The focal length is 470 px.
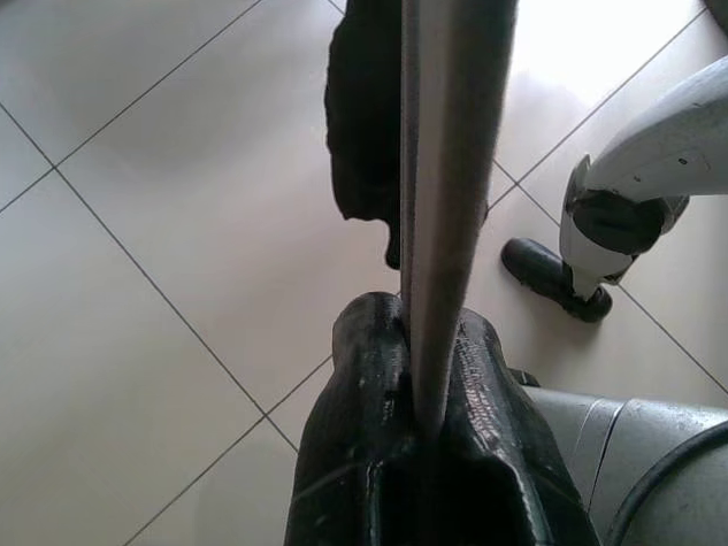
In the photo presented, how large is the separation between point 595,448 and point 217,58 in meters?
0.869

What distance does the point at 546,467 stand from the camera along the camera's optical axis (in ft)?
0.195

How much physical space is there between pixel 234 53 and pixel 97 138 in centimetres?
28.7

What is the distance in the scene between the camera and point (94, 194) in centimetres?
79.4

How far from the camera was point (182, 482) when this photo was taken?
0.723 metres

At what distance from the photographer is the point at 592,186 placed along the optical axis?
43.7 centimetres

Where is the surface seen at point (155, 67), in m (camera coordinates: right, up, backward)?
(-0.379, 0.374, -0.839)

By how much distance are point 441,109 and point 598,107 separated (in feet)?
3.031

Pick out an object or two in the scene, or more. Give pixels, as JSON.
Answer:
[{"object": "grey hanger", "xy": [445, 170]}]

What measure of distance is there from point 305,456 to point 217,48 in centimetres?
92.9

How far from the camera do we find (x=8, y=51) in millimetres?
845

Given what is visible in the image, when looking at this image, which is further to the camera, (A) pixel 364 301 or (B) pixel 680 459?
(B) pixel 680 459

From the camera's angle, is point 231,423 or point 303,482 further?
point 231,423

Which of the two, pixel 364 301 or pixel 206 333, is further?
pixel 206 333

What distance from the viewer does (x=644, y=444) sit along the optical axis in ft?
0.668

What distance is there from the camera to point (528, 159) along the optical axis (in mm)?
811

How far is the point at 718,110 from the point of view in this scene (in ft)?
0.917

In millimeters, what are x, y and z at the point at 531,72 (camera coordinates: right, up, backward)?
(306, 365, -839)
